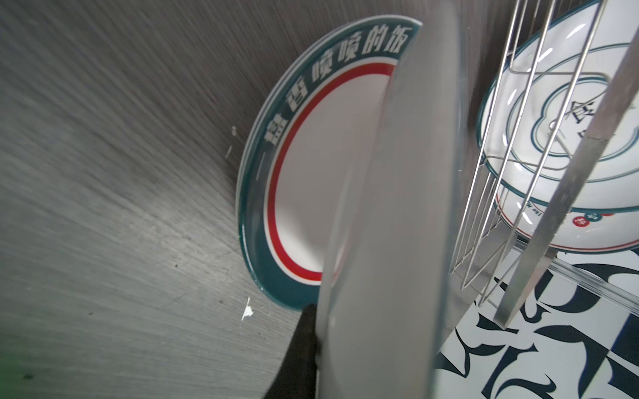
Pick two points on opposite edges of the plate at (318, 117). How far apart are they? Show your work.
Physical size ≈ 13.5 cm
Edge pixels: (257, 284), (357, 21)
Apparent size = √((357 − 257)² + (284 − 21)²) = 281 px
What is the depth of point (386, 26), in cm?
11.6
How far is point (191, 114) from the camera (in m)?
0.107
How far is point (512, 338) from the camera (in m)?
0.721
